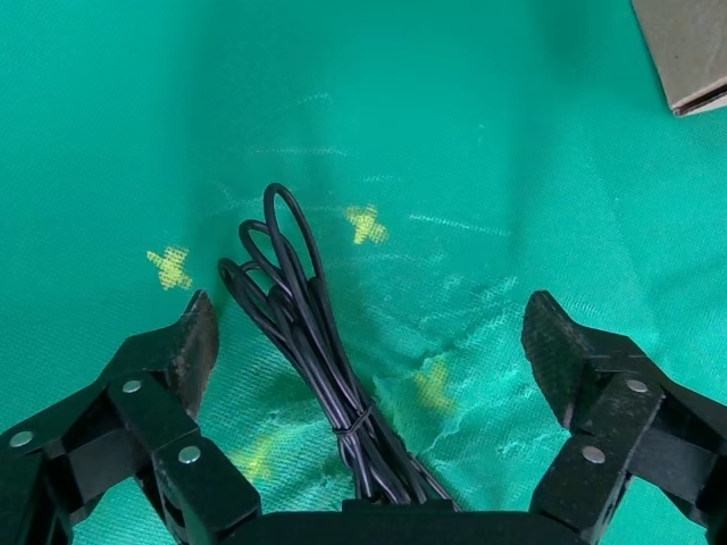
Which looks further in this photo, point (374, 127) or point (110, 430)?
point (374, 127)

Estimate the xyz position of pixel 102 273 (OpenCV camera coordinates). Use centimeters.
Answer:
(-8.5, 0.0, 15.6)

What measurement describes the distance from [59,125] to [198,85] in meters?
0.047

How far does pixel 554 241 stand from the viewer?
19.2 centimetres

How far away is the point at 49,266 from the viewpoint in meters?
0.153

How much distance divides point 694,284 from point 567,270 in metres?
0.056

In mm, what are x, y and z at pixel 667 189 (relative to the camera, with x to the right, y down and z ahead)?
(122, -34, 206)

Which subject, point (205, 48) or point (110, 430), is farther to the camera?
point (205, 48)

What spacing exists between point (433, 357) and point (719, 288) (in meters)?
0.125

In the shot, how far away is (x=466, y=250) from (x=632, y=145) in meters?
0.085

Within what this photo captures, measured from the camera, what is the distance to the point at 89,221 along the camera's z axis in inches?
6.18

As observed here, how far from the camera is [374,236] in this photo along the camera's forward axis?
0.577ft

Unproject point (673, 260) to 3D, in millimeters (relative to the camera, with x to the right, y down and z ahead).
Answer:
(123, -5, 203)

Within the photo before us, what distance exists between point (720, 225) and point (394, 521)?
0.681 ft

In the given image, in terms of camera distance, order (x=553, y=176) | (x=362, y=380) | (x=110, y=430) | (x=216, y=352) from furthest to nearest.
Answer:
(x=553, y=176), (x=362, y=380), (x=216, y=352), (x=110, y=430)

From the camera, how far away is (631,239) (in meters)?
0.200

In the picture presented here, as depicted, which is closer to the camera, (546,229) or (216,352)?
(216,352)

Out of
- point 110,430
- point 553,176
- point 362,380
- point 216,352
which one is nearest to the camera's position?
point 110,430

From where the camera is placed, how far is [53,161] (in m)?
0.156

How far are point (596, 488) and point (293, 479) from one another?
0.361ft

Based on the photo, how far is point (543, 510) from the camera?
7.3cm

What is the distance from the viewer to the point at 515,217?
0.190 metres

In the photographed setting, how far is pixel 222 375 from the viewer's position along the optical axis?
0.530ft
